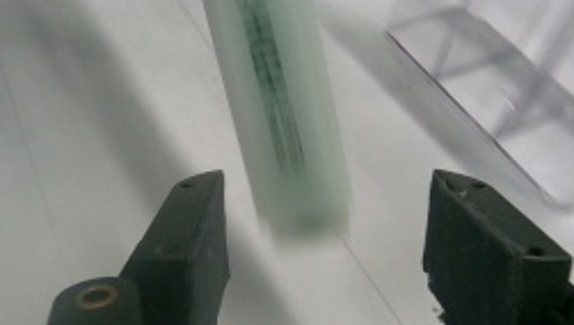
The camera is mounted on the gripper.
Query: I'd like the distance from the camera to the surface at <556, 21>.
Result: The depth is 17.4 cm.
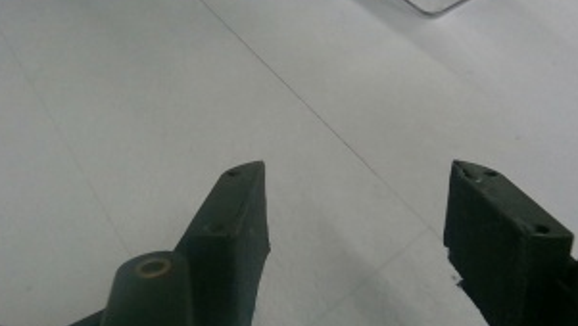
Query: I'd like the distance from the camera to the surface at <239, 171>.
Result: The depth is 9.8 cm.
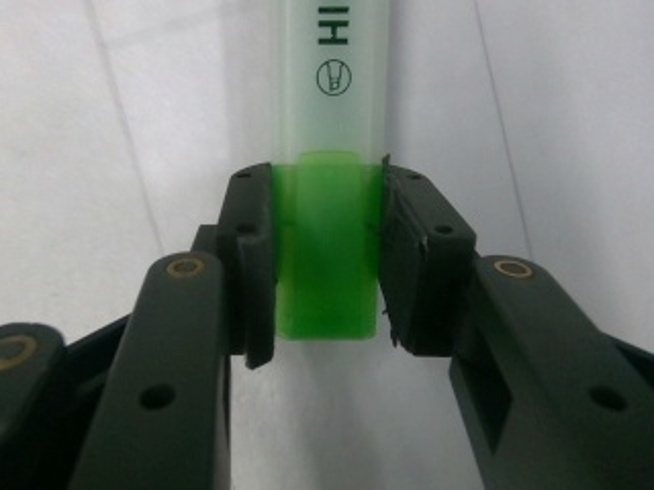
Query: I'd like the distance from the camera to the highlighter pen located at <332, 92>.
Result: The depth is 8.8 cm.
